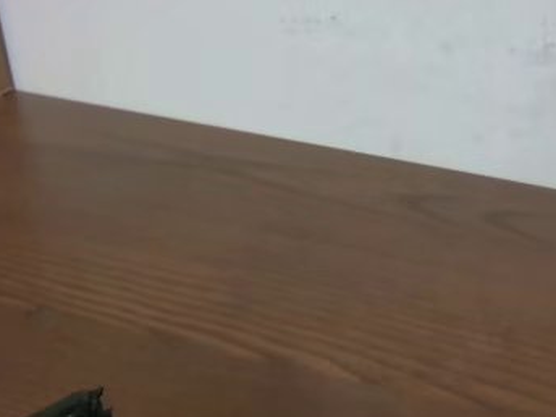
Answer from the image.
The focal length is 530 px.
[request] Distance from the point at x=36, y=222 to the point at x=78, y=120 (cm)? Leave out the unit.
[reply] 23.5
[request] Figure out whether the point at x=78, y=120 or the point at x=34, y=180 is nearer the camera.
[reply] point at x=34, y=180
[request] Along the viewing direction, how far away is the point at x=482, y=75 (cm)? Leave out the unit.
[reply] 53.9
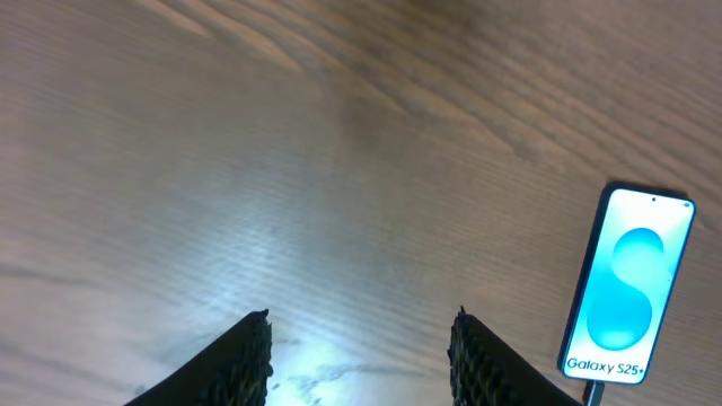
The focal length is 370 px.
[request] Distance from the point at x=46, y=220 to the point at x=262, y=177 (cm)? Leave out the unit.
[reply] 14.3
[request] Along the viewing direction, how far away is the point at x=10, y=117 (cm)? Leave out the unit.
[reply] 22.7
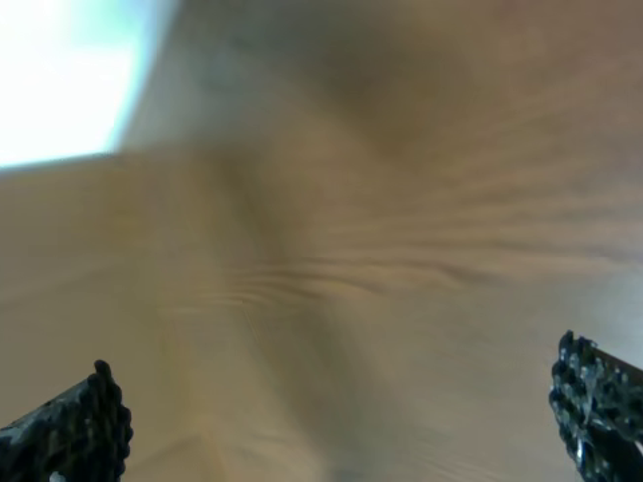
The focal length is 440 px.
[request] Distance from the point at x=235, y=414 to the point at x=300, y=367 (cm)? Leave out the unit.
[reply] 23.0
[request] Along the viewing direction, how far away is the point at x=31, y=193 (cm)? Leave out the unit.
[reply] 80.4
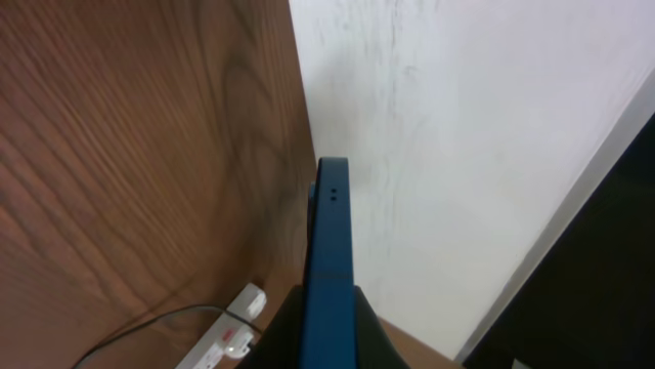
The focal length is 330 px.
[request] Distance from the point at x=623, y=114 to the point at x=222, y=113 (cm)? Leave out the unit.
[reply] 38.4
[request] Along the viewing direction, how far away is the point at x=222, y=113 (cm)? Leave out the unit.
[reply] 37.9
